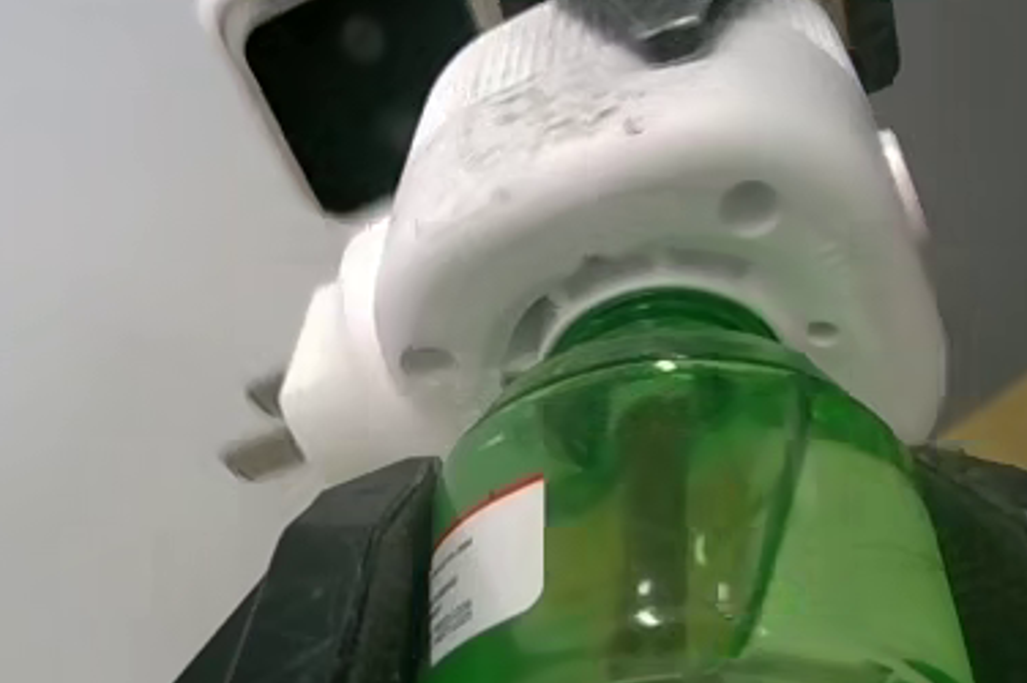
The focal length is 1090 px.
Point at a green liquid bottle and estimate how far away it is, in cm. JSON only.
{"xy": [686, 613], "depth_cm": 6.9}
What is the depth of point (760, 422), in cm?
7.7
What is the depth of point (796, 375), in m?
0.08
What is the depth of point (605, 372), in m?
0.08
